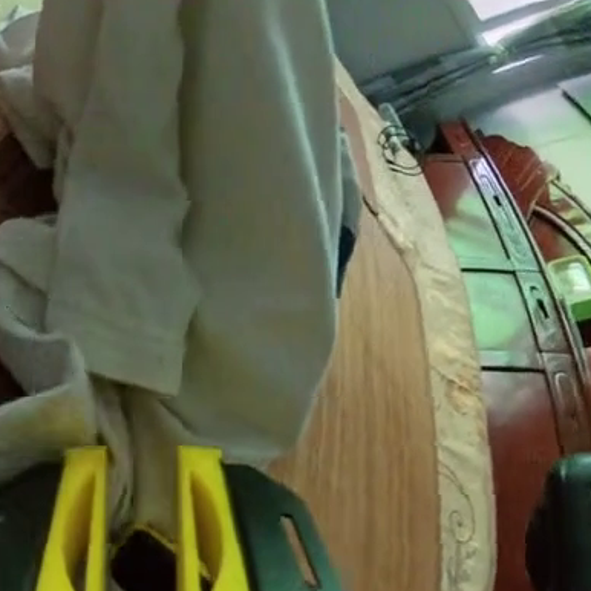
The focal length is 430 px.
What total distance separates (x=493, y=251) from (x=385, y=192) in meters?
0.742

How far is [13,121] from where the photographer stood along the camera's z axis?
0.327 m

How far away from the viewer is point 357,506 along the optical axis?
0.624m

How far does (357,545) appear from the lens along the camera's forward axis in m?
0.586

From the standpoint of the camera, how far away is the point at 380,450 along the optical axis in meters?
0.787

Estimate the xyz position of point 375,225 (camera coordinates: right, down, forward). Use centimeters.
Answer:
(26.6, -23.3, 147.8)

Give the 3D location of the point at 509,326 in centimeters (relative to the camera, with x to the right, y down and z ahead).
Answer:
(92.5, 6.9, 184.3)

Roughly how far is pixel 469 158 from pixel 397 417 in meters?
2.537

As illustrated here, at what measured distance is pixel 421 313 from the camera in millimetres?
1609

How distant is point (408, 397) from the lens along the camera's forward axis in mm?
1068

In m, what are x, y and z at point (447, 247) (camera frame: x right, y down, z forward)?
(0.739, -0.263, 2.153)

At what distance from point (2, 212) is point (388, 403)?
0.803 meters

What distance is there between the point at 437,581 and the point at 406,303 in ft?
2.678

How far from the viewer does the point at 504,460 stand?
1401mm

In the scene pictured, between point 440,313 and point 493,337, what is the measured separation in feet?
1.013

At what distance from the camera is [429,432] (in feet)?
3.756

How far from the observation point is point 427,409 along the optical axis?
121.5cm

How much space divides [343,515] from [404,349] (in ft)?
2.223
